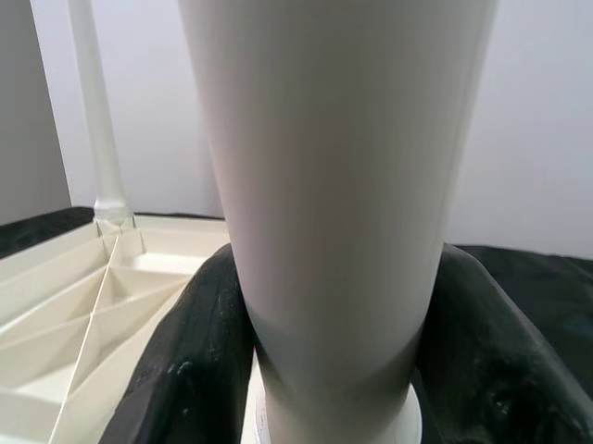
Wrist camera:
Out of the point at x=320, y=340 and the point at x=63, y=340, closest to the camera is the point at x=320, y=340.
